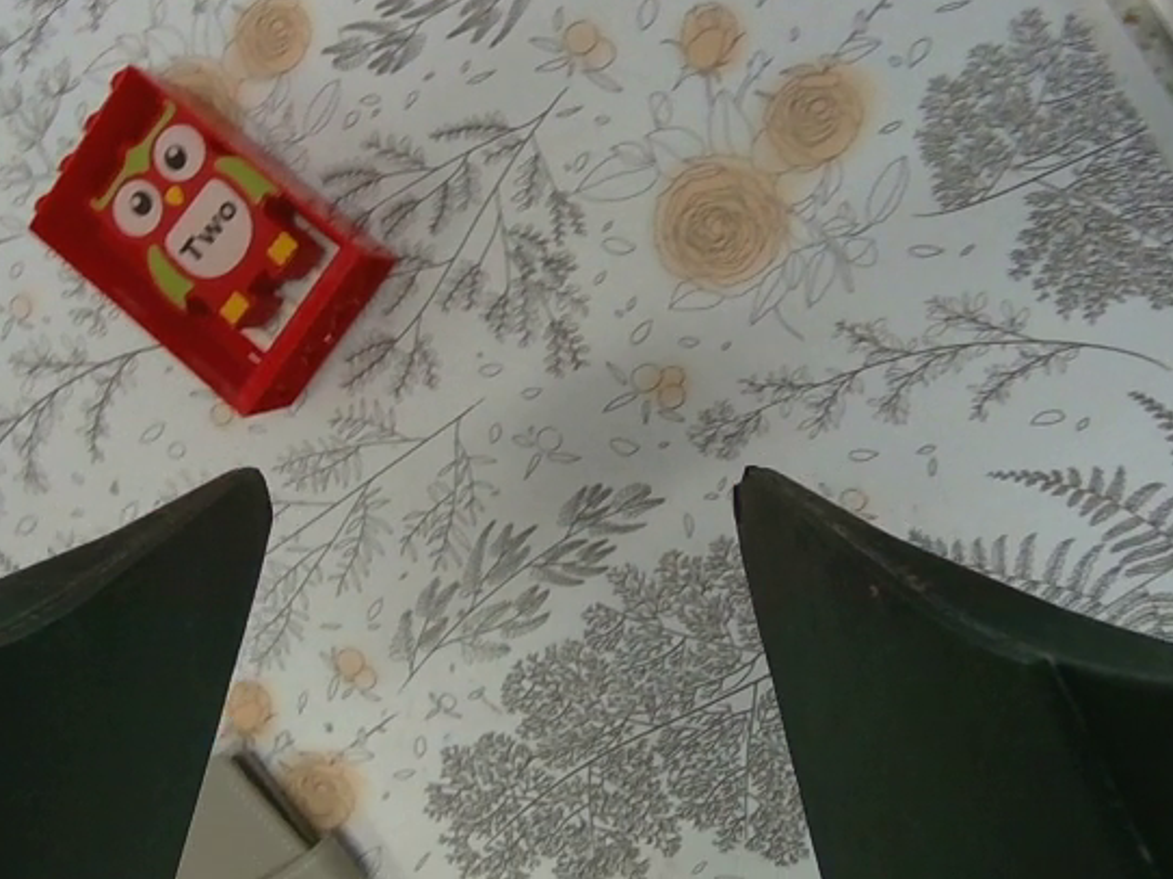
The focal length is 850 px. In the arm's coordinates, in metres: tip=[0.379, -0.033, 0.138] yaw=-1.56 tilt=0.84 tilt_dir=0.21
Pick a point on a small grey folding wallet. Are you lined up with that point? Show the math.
Small grey folding wallet: pixel (249, 841)
Spot straight below the gripper: (589, 422)
Gap right in the picture ≈ -0.116 m
Gap up in the picture ≈ -0.148 m
Picture right, in the arm's axes = (cos(yaw), sin(yaw)) = (cos(-1.56), sin(-1.56)) = (0.011, -1.000)
Picture up, in the arm's axes = (-sin(yaw), cos(yaw)) = (1.000, 0.011)
Move = gap right × picture right + gap up × picture up = -0.116 × (0.011, -1.000) + (-0.148) × (1.000, 0.011) = (-0.149, 0.114) m
New position = tip + move = (0.379, -0.033) + (-0.149, 0.114) = (0.230, 0.081) m
Length of the move = √((-0.149)² + 0.114²) = 0.188 m
Lined up (within 0.02 m)? 0.188 ≥ 0.02, so no
